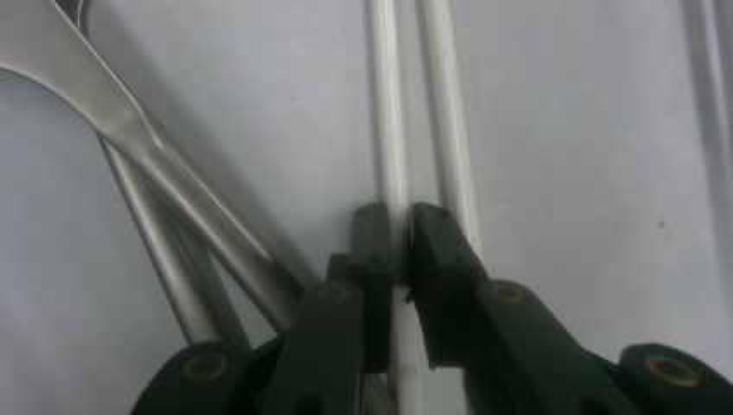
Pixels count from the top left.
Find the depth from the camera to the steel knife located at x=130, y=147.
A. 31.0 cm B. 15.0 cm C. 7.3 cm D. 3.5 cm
C. 7.3 cm
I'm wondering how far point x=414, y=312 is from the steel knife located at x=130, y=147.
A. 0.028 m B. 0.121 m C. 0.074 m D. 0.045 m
C. 0.074 m
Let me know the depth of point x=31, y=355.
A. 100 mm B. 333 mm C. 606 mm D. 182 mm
A. 100 mm
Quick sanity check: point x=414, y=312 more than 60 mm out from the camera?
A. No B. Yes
B. Yes
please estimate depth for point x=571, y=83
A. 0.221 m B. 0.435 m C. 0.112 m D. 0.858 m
C. 0.112 m
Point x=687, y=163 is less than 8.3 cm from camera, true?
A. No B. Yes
A. No
